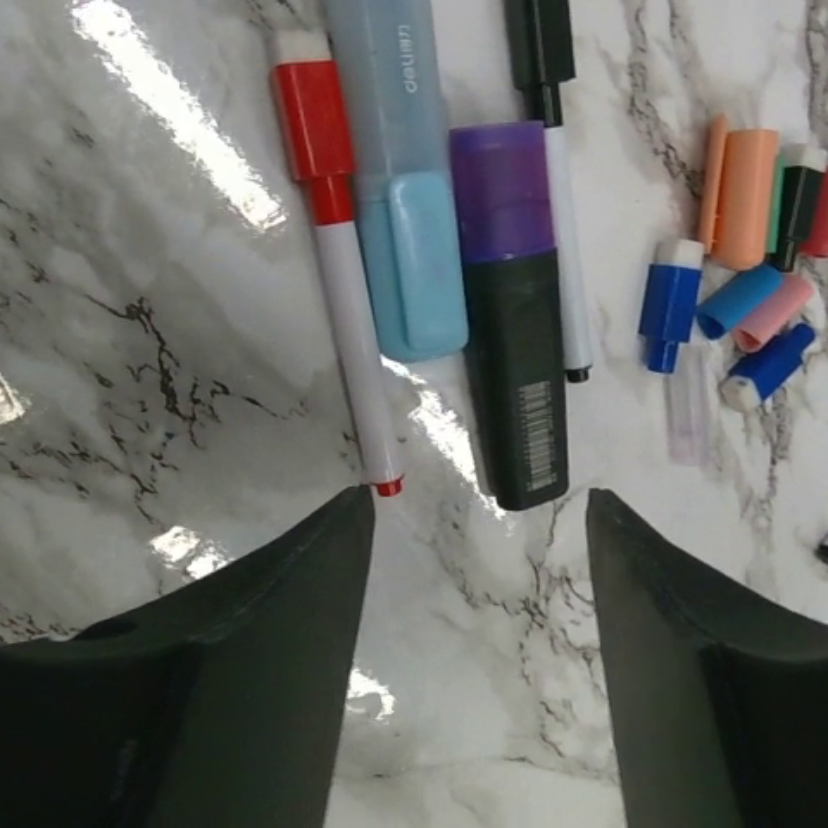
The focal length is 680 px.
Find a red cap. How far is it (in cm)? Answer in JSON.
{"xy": [306, 73], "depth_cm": 14.2}
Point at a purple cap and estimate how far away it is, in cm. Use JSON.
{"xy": [501, 180], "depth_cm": 16.5}
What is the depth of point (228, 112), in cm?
14.8
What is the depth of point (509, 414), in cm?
18.7
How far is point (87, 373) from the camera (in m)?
0.15
